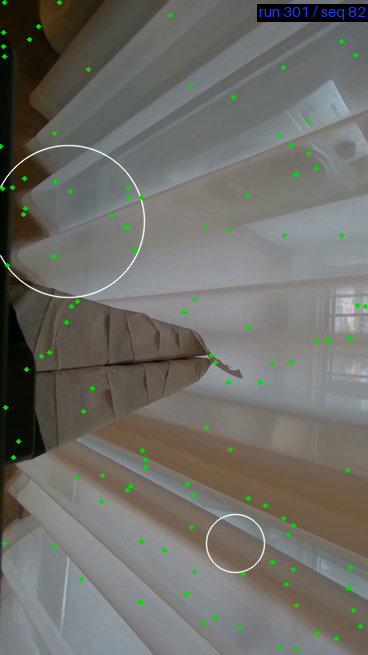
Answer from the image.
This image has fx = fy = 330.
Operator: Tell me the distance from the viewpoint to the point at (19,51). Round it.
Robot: Approx. 103 cm
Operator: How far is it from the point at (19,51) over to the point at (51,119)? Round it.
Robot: Approx. 29 cm
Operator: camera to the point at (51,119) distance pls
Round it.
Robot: Approx. 97 cm
